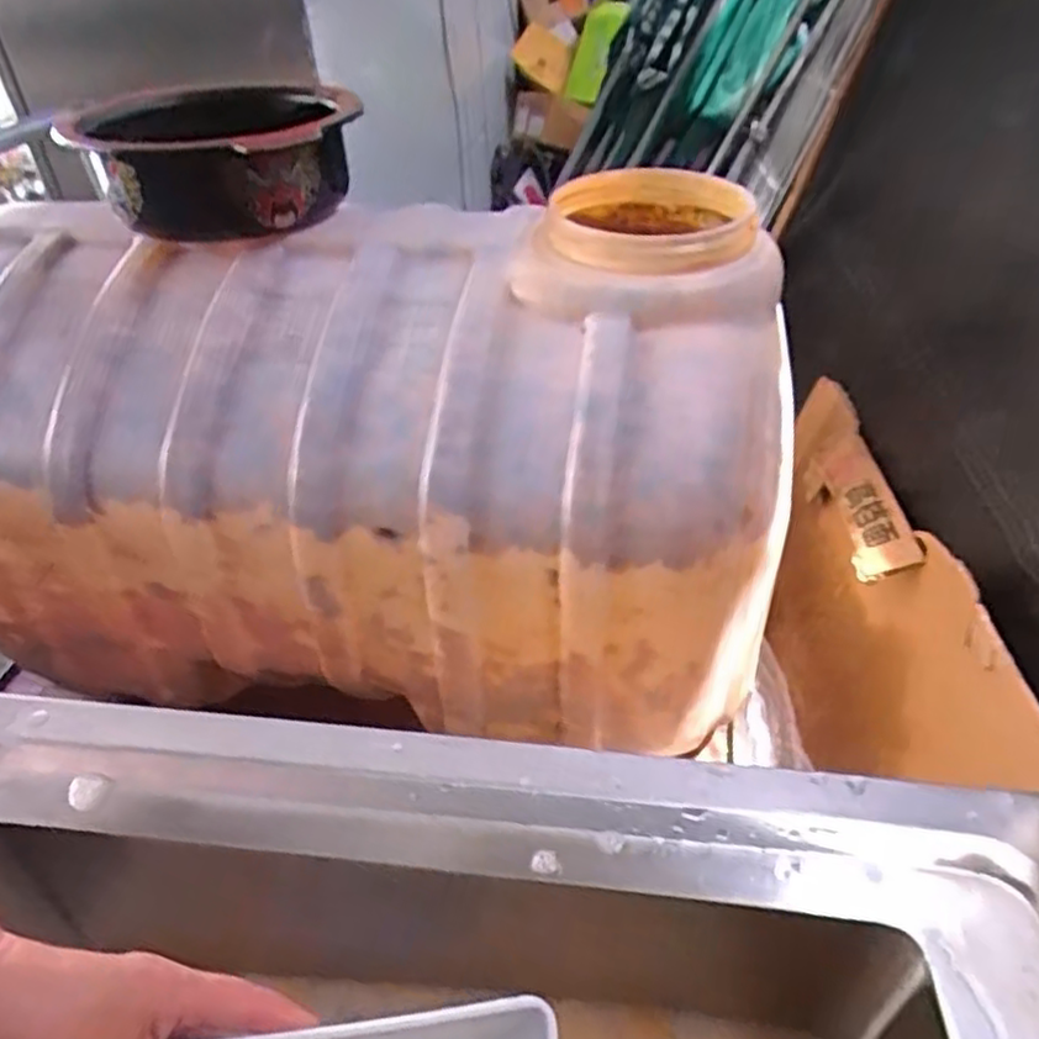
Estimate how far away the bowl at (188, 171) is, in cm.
97.8
